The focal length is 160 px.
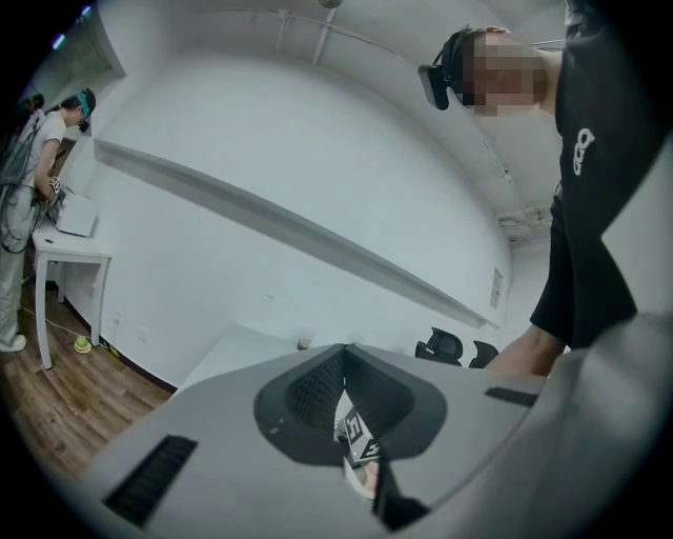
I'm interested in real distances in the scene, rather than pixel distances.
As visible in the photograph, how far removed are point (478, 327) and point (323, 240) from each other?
2468 mm

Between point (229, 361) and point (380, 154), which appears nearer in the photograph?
point (229, 361)

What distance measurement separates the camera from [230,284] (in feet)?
2.75

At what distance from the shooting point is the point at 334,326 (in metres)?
1.05

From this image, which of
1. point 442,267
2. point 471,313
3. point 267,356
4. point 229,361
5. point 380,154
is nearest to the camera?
point 229,361

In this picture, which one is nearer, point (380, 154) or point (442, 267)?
point (380, 154)

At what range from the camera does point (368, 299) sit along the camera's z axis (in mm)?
1144

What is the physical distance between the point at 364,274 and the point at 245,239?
819 mm

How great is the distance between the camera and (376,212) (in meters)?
1.01

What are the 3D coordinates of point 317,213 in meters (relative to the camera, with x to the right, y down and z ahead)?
(-0.126, -0.320, 0.878)

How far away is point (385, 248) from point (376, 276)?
23.7 cm

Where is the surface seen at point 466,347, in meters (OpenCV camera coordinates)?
(1.706, 1.062, 1.666)

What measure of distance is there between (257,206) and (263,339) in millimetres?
794

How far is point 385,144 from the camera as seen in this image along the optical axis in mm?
1068

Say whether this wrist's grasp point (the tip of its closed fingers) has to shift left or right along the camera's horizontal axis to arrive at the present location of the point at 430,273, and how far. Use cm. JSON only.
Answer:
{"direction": "right", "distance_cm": 72.9}

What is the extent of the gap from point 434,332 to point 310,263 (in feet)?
3.35

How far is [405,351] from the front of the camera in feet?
4.18

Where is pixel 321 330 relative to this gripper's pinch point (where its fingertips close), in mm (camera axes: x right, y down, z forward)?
(-127, 356, 911)

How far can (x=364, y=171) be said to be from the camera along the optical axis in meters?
0.99

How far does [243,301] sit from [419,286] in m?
1.36

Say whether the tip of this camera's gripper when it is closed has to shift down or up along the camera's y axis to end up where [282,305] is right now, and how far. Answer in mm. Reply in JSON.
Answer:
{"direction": "down", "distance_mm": 176}

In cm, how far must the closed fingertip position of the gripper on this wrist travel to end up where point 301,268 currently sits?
91.0

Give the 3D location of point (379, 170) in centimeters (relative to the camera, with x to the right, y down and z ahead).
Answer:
(29.2, -72.3, 103.5)

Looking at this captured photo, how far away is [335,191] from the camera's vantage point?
92.0 cm

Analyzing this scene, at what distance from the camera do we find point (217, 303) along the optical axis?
31.73 inches

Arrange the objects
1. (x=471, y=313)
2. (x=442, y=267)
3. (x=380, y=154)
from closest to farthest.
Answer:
(x=380, y=154) → (x=442, y=267) → (x=471, y=313)

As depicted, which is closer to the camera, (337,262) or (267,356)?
(267,356)
